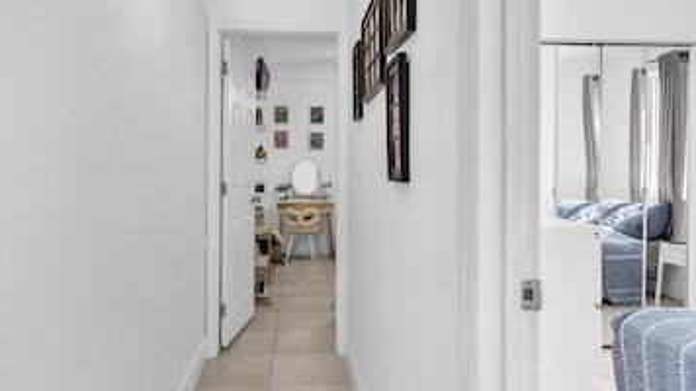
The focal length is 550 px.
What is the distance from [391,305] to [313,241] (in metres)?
5.23

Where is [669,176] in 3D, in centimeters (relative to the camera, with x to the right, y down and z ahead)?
(227, -15, 409)

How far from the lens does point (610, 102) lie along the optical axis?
406 cm

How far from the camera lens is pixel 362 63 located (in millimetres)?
2747

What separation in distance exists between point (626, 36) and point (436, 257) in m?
3.28

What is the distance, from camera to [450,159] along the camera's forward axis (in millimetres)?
1296

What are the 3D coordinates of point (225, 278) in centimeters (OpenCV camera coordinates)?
(-82, 54, 367)

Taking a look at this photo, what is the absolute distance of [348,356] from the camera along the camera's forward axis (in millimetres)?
3356

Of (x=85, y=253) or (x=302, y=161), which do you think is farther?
(x=302, y=161)

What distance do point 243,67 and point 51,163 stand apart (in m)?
3.05

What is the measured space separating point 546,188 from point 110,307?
3.22 m

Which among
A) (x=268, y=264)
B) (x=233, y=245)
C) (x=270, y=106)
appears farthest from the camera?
(x=270, y=106)

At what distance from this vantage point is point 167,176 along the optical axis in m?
2.42

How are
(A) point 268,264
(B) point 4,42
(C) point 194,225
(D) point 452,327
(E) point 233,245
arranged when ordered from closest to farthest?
(B) point 4,42, (D) point 452,327, (C) point 194,225, (E) point 233,245, (A) point 268,264

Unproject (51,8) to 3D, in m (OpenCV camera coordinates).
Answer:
(-0.70, -0.44, 1.23)

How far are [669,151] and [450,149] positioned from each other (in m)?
3.43

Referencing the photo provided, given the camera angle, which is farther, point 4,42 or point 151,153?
point 151,153

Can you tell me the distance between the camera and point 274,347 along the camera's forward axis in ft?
12.2

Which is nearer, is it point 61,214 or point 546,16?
point 61,214

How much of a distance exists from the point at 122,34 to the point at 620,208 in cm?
378

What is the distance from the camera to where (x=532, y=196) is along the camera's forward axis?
111 centimetres

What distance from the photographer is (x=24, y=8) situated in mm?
1098

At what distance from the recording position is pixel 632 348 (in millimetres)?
2530
